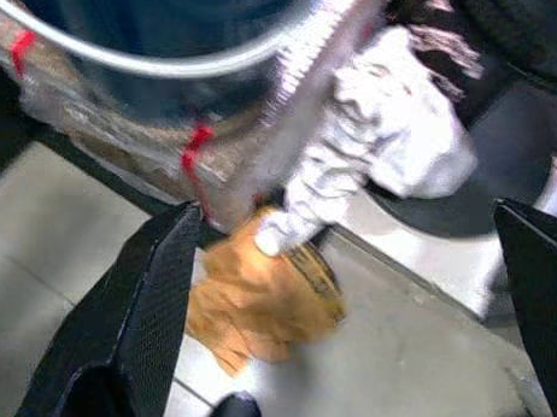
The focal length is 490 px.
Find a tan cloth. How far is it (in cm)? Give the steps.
Position in the image: (261, 301)
Endpoints: (198, 341), (318, 253)
Apparent size = sqrt((318 - 198)**2 + (341 - 253)**2) = 149 px
Real size ~ 19.6 cm
Depth = focal length * real size / apparent size = 490 * 19.6 / 149 = 64.5 cm
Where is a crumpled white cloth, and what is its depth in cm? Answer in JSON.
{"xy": [386, 139], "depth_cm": 62.0}
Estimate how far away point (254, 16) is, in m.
0.337
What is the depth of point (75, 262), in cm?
68.8
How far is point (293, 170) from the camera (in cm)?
66.5
